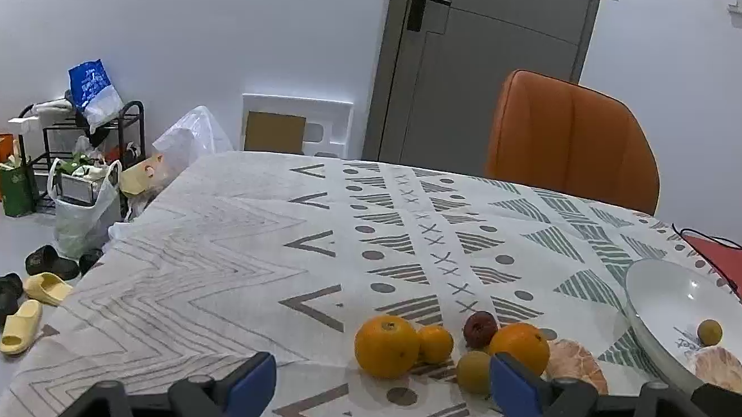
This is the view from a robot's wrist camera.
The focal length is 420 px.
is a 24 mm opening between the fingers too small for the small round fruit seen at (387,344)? yep
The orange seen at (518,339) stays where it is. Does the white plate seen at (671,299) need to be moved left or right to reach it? left
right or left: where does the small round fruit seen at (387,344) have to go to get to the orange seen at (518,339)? right
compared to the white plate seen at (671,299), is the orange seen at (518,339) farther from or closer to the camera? closer
